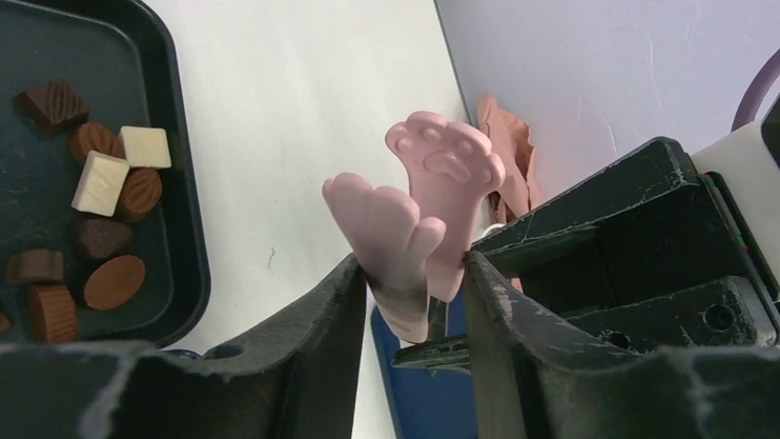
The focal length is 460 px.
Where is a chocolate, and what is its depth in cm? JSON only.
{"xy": [49, 102], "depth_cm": 26.3}
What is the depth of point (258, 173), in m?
0.38
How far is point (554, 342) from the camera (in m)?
0.08
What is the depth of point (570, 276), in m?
0.20
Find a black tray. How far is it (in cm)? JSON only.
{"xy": [58, 26], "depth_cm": 29.1}
